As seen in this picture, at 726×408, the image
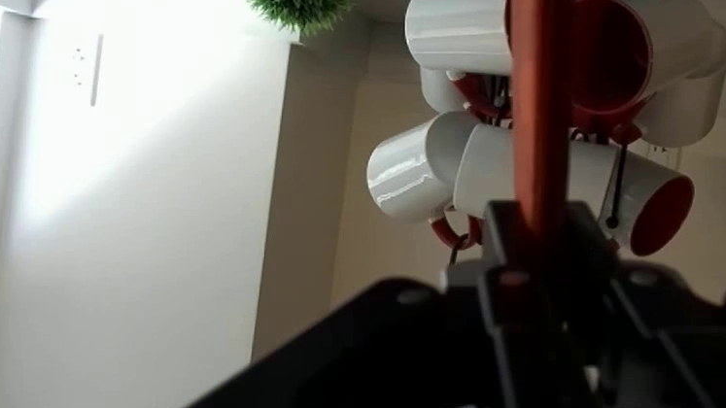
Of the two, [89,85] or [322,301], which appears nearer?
[89,85]

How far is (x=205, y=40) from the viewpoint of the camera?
1.08 m

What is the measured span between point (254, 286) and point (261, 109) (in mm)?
263

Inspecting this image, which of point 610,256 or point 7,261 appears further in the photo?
point 7,261

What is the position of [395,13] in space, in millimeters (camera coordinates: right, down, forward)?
(56, -332, 1223)

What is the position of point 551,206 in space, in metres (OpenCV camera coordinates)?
(0.039, 0.000, 0.147)

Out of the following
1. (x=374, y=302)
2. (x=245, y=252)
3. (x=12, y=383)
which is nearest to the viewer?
(x=374, y=302)

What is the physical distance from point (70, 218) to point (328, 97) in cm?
46.0

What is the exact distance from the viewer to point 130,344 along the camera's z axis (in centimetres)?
114.7

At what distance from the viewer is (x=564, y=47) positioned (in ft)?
0.45

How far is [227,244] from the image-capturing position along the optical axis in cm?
108.8

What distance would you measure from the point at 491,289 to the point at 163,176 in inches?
41.19

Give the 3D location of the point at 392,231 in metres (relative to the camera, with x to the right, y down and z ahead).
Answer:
(0.056, 0.052, 1.351)

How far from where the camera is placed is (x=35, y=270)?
3.937 ft

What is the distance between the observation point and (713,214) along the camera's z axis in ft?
3.75

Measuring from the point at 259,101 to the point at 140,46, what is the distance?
222 mm

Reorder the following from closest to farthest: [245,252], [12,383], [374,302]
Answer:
[374,302] → [245,252] → [12,383]

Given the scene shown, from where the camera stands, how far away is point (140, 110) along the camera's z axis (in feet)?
3.69

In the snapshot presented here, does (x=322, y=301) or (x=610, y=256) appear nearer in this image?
(x=610, y=256)

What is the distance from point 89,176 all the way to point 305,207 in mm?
343

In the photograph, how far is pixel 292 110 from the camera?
1.08 m

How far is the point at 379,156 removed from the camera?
0.68m

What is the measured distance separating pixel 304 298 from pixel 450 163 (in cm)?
71.9
